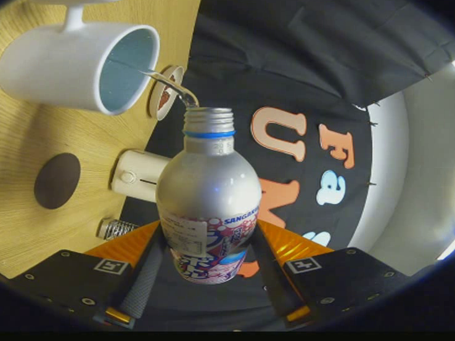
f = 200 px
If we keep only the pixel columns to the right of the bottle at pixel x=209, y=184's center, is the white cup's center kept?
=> no
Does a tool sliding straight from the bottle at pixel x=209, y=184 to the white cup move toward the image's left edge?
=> yes
